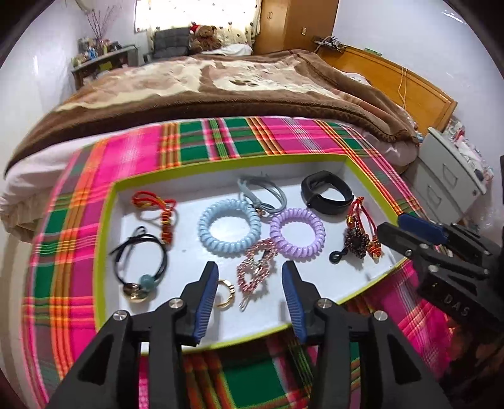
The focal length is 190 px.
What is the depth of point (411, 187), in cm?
70.9
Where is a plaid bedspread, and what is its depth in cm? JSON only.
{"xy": [272, 377], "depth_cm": 10.3}
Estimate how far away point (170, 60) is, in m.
1.109
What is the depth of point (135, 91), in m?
0.549
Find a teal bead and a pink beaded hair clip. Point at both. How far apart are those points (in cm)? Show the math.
Teal bead: at (147, 283), depth ≈ 12.3 cm
Pink beaded hair clip: at (260, 267), depth ≈ 15.2 cm
Gap across the image ≈ 8.3 cm
Depth gap = 15.2 − 12.3 = 2.9 cm
Straight-line distance = √(gap across the image² + depth gap²) = √(8.3² + 2.9²) = 8.8 cm
